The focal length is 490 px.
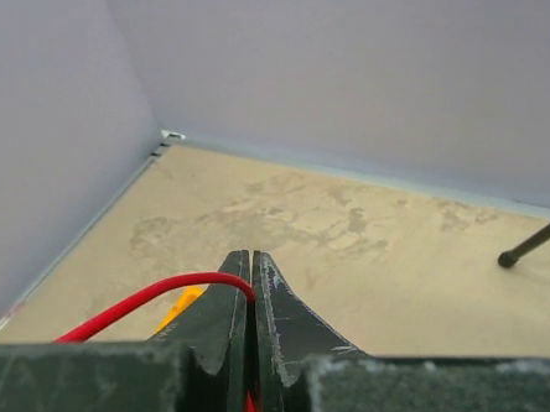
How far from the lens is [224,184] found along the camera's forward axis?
80.1cm

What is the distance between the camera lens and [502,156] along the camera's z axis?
2.103 feet

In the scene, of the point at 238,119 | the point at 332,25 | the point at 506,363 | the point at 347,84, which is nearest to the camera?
the point at 506,363

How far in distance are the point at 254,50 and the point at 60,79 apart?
309mm

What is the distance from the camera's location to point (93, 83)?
2.636 feet

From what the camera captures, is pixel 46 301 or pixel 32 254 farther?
pixel 32 254

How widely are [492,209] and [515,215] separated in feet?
0.097

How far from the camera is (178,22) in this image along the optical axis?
2.454 feet

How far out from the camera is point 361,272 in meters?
0.627

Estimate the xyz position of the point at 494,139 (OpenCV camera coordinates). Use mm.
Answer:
(280, -85, 629)

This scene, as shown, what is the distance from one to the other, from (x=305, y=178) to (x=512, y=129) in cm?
29.9

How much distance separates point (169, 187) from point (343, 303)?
0.378m

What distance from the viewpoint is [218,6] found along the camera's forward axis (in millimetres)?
692

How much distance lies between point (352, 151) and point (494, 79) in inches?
9.35

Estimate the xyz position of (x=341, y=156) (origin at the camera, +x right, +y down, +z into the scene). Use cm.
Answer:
(10.4, -7.8, 77.5)

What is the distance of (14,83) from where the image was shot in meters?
0.682

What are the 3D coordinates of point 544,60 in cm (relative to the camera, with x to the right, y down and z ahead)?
(29.2, -15.9, 53.5)

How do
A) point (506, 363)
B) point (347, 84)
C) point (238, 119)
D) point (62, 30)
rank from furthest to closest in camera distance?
point (238, 119) > point (62, 30) > point (347, 84) > point (506, 363)

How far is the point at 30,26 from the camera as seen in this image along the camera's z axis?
26.94 inches

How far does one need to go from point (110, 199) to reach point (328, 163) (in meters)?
0.382

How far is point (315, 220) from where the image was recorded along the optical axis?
70.4 centimetres

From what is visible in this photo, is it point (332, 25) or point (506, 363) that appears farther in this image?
point (332, 25)

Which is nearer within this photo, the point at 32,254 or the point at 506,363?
the point at 506,363
